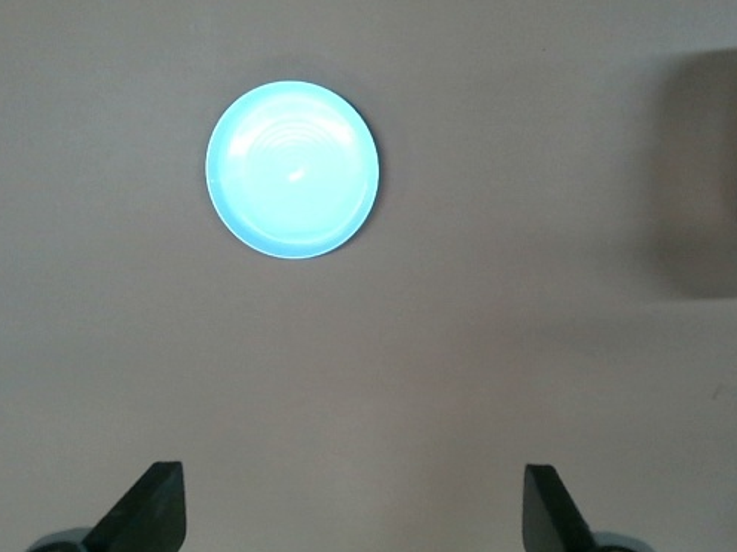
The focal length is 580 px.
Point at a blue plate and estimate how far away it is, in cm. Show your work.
Pixel: (290, 153)
Endpoints: (292, 82), (292, 257)
Size in the image = 257 - 82 = 175 px
Real size ≈ 18.2 cm
Depth = focal length × real size / size in the image = 580 × 18.2 / 175 = 60.3 cm
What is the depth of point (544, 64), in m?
0.59
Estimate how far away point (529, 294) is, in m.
0.63
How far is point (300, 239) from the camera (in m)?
0.63
